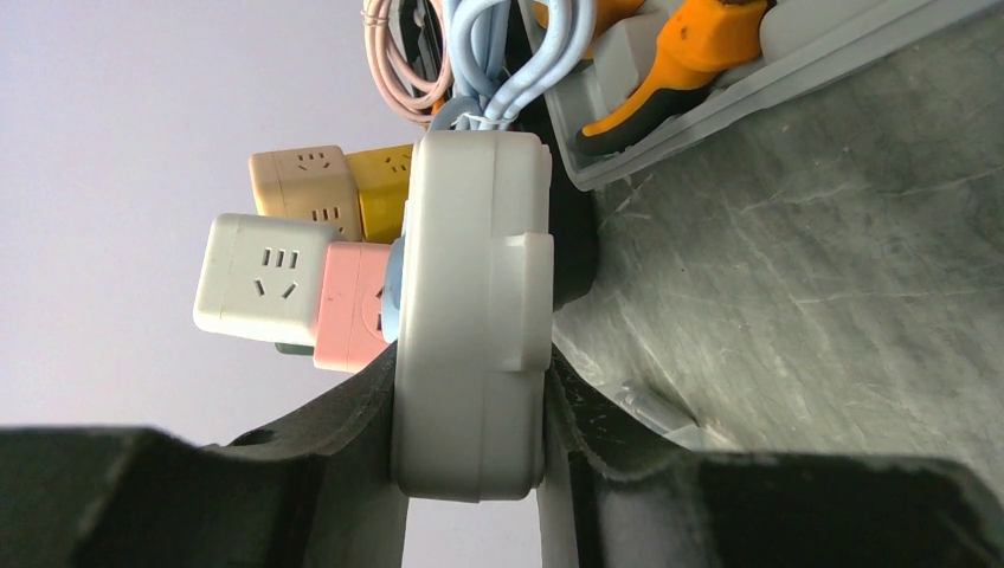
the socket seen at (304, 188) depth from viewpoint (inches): 12.0
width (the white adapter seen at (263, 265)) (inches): 2.3
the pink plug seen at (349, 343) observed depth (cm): 22.9
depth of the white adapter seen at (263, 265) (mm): 235
